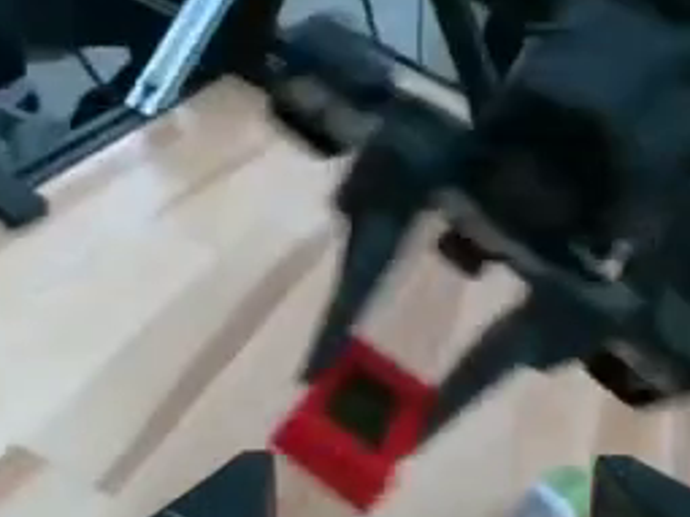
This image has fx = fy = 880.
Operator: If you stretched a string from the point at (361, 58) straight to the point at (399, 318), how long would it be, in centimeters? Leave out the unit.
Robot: 21.8
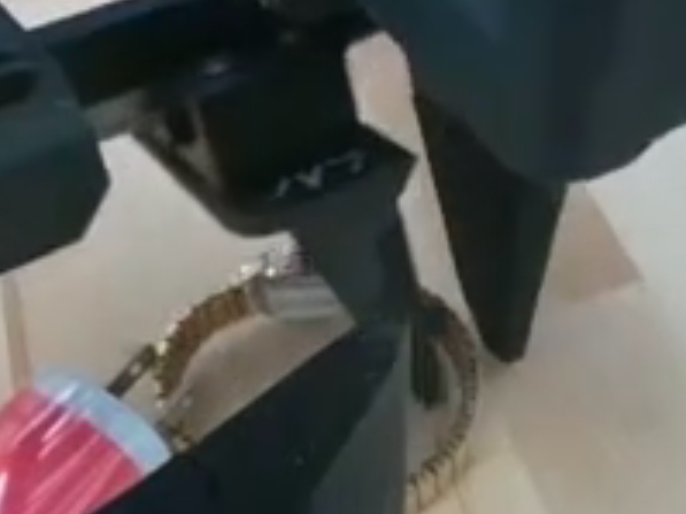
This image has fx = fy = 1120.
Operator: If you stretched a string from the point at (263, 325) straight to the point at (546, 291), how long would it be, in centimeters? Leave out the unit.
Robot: 6.1
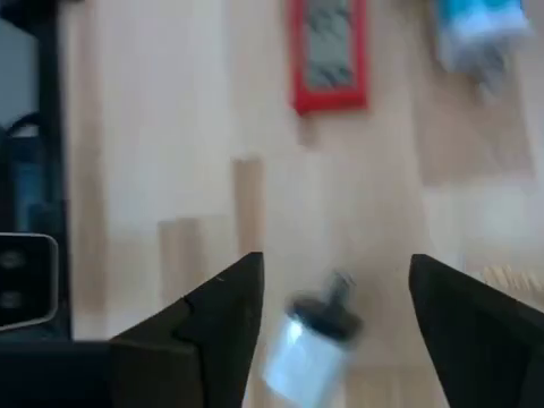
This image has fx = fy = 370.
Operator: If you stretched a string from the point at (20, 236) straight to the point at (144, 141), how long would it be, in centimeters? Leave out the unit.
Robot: 7.3
